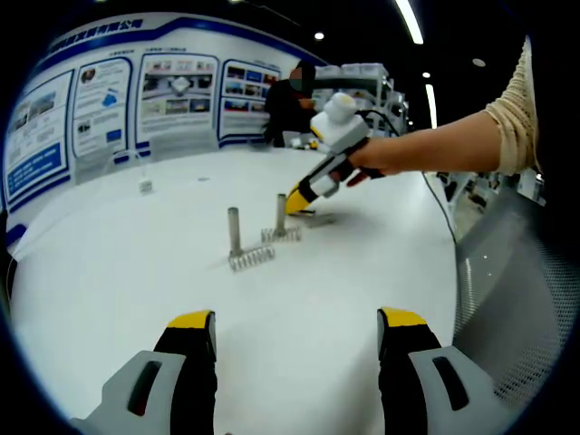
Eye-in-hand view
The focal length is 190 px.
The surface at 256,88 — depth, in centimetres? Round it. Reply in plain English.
The range from the camera to the surface at 256,88 is 210 cm.
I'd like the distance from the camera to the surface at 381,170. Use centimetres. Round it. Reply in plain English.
Measured from the camera, the surface at 381,170 is 27 cm away.
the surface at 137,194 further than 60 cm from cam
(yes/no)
no
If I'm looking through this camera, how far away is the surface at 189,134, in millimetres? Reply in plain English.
The surface at 189,134 is at a depth of 922 mm.
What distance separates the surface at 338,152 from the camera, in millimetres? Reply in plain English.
The surface at 338,152 lies at roughly 250 mm from the camera.
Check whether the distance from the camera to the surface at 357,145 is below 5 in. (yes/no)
no
